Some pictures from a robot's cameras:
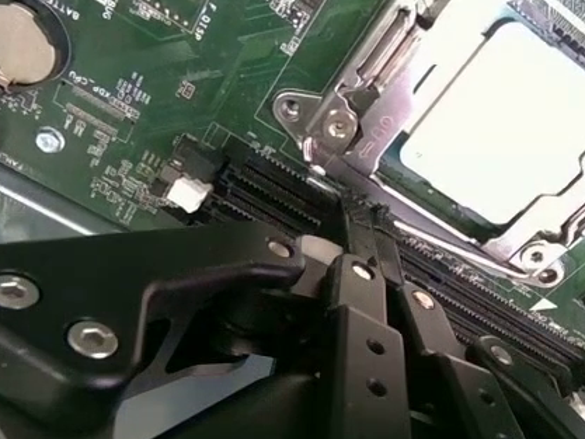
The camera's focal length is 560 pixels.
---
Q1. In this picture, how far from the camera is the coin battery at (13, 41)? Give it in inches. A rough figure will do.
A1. 6 in.

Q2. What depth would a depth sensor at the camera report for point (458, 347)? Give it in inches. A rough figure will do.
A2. 4 in.

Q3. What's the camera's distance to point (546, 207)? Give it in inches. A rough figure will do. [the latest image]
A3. 6 in.

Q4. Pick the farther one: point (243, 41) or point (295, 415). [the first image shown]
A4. Point (243, 41).

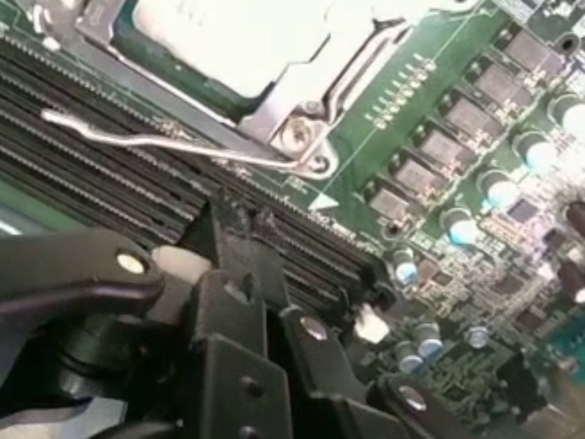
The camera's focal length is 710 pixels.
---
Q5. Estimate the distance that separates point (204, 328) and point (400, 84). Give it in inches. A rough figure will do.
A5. 4 in.

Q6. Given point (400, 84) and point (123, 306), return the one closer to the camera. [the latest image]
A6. Point (123, 306).

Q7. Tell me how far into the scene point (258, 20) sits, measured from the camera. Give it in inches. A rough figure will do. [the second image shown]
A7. 7 in.

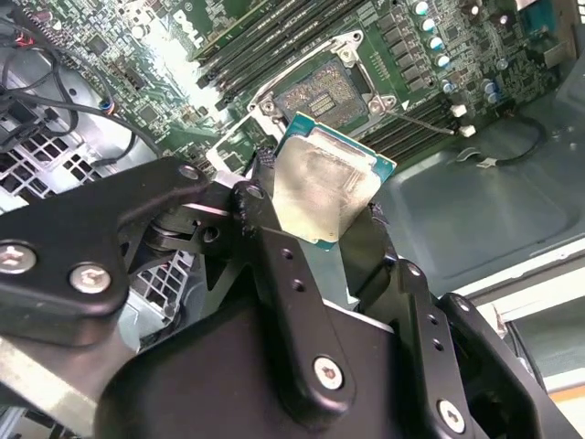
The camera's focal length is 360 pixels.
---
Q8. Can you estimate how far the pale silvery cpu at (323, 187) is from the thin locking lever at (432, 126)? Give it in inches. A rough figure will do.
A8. 8 in.

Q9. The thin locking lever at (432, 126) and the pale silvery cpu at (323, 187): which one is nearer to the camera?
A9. The pale silvery cpu.

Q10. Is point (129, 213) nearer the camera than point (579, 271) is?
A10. Yes.

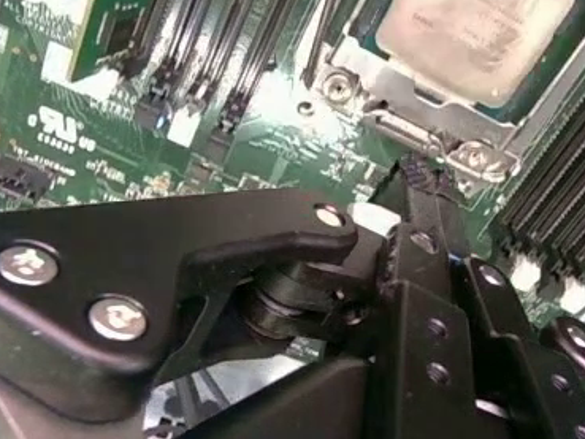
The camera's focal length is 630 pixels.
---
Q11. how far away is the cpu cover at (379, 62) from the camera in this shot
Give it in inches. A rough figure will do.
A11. 7 in.

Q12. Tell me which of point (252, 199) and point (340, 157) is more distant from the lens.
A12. Point (340, 157).

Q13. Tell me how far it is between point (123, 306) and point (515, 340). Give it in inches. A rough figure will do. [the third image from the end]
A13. 7 in.

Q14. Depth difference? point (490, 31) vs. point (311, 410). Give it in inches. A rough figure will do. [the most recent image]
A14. 4 in.

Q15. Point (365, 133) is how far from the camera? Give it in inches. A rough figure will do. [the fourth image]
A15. 8 in.

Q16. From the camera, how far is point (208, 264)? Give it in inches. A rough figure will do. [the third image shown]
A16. 4 in.

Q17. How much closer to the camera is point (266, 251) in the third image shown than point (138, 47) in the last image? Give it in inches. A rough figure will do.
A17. 4 in.

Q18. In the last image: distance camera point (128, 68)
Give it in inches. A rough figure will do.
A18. 7 in.

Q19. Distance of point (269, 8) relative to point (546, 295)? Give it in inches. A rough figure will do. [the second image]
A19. 5 in.

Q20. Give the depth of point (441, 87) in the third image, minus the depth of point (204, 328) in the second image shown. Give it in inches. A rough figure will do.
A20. 7 in.

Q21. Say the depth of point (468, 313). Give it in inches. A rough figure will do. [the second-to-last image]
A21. 4 in.

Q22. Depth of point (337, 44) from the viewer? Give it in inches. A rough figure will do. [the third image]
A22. 10 in.

